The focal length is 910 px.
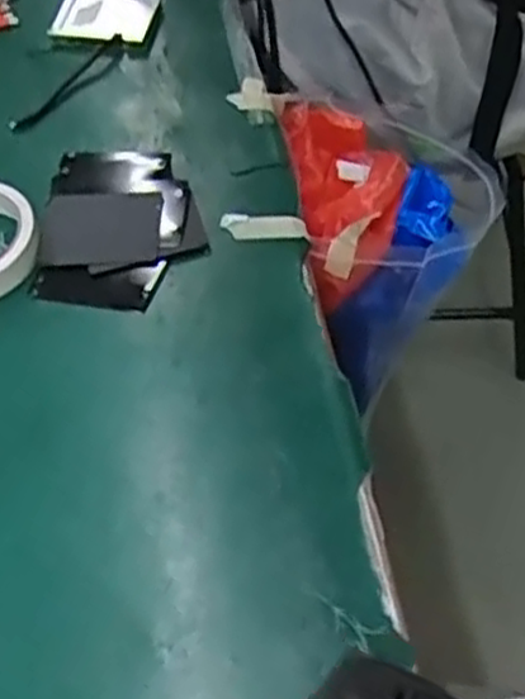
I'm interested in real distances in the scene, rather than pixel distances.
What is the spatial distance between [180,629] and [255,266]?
23.3 cm

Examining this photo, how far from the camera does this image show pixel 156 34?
0.71 m

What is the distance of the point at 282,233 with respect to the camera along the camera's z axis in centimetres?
59.7

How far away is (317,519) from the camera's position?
0.48 meters

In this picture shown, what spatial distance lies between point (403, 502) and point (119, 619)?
0.81 metres

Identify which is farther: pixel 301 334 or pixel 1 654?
pixel 301 334

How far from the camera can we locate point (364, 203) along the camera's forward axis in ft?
2.18

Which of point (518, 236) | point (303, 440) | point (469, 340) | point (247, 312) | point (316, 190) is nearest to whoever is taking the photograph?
point (303, 440)

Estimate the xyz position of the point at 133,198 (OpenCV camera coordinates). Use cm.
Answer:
(-8.5, -10.1, 61.0)

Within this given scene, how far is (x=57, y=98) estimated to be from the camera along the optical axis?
26.91 inches

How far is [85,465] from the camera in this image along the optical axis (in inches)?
20.07

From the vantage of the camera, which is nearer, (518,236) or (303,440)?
(303,440)

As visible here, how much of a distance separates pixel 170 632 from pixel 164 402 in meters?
0.14

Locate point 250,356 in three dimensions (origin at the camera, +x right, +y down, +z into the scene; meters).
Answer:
(-0.007, 0.004, 0.547)

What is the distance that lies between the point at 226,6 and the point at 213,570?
1.481 feet

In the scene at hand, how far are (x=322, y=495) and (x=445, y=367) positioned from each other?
0.76 metres

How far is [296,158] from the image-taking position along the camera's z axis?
65.7 centimetres

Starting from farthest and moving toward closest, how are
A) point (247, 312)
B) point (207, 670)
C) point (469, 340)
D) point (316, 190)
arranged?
point (469, 340) > point (316, 190) > point (247, 312) > point (207, 670)

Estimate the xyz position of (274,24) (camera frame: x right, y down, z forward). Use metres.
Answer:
(0.012, -0.310, 0.866)

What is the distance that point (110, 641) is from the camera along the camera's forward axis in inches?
18.17

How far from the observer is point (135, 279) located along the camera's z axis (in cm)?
58.6

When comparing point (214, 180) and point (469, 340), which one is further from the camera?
point (469, 340)

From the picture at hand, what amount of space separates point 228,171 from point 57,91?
159mm
